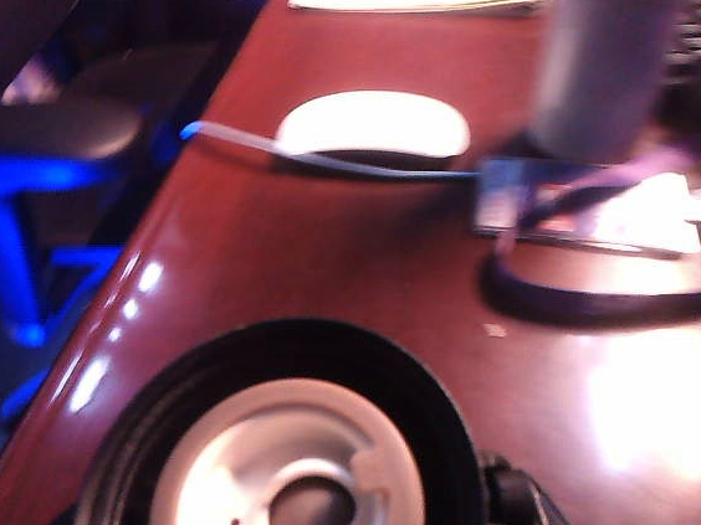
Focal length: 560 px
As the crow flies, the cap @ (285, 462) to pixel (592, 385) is 17 cm.
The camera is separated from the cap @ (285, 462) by 9 cm.
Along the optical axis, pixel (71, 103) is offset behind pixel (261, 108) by 12 cm.
